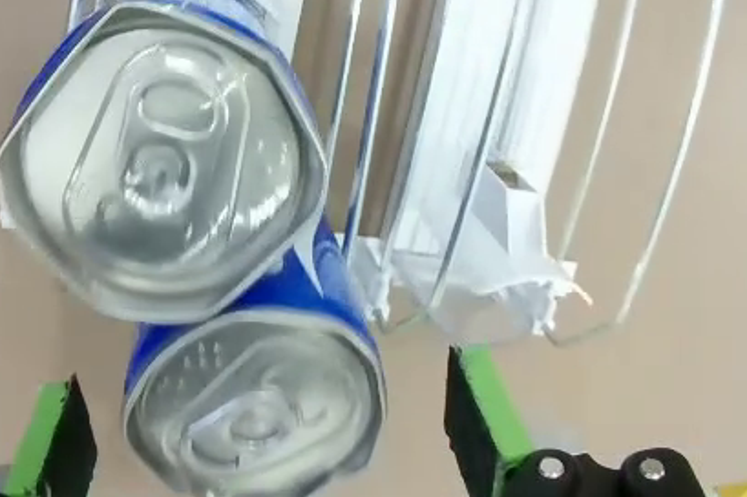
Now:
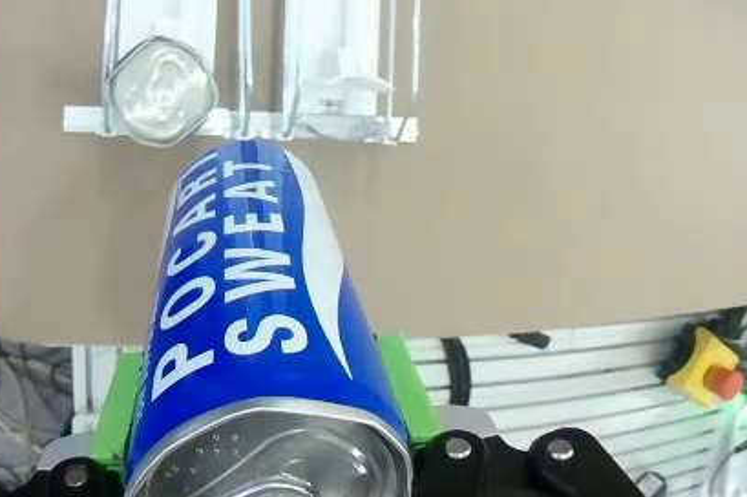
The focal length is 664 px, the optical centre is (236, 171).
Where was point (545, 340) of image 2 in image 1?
hidden
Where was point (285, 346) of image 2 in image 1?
moved
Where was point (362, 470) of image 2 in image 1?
moved
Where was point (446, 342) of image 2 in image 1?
hidden
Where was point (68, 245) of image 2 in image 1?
[5, 377]
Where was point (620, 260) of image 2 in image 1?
[740, 429]
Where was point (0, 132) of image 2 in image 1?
out of view
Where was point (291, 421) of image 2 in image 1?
moved
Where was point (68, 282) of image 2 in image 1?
[5, 420]
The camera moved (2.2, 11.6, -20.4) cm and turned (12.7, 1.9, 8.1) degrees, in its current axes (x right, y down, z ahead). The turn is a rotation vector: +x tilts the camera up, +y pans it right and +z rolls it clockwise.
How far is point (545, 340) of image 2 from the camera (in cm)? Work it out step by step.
In image 1: hidden, so can't triangulate
Depth by eye ~ 63.8 cm
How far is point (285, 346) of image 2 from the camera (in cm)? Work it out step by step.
In image 1: it moved, so can't triangulate
Depth by eye ~ 10.7 cm
